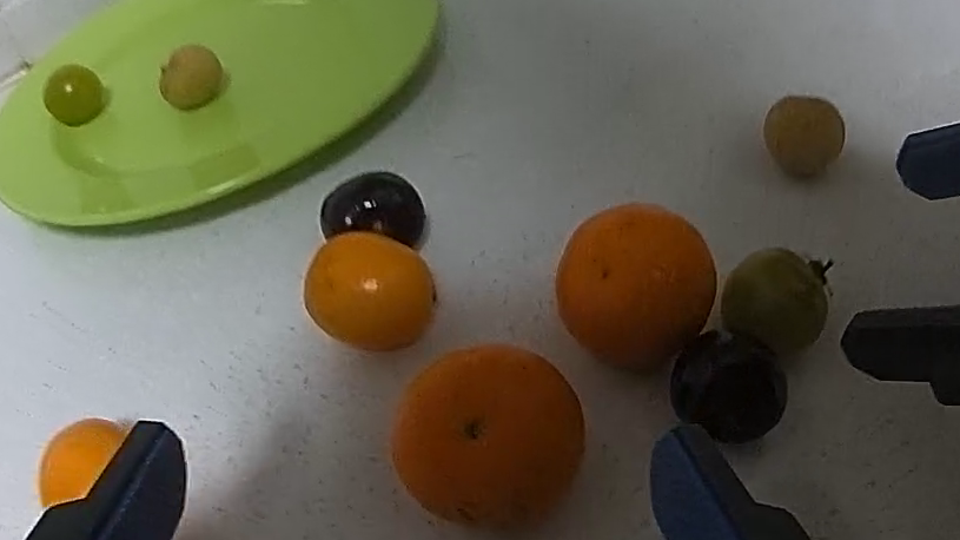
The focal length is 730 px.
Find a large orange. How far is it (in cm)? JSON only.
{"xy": [487, 435], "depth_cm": 14.1}
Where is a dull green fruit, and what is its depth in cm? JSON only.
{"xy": [775, 300], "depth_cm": 16.2}
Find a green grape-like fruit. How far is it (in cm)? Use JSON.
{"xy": [72, 93], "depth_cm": 30.4}
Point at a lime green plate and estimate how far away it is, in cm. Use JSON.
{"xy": [308, 8], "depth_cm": 34.4}
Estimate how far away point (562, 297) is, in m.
0.174
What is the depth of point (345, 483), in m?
0.173
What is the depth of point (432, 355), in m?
0.196
